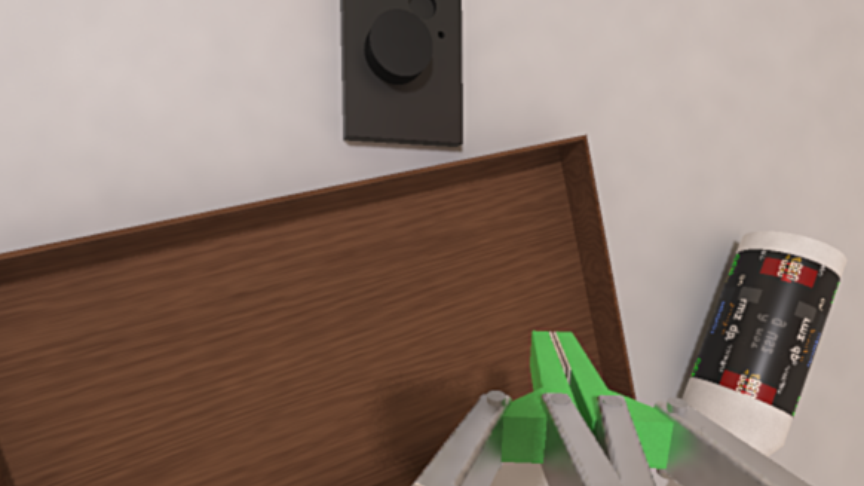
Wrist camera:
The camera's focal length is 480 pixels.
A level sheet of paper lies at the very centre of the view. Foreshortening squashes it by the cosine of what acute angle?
19°
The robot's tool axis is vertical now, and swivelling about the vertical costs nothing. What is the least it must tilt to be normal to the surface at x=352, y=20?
1°
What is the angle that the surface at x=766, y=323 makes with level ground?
52°
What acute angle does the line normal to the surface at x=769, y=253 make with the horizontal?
16°
